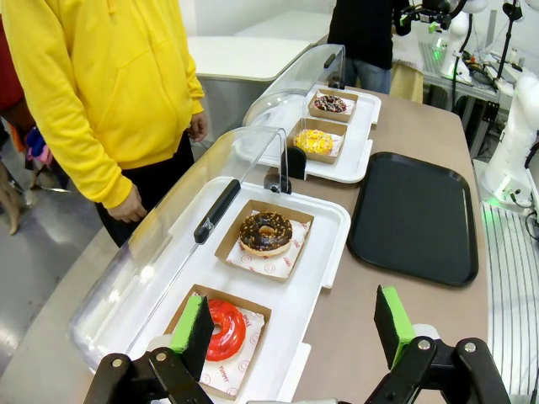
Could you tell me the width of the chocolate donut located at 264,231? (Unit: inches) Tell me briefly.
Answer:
Looks like 3.5 inches.
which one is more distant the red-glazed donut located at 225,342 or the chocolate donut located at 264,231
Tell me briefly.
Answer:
the chocolate donut
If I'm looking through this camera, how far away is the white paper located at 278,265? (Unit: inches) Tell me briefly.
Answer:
About 20.0 inches from the camera.
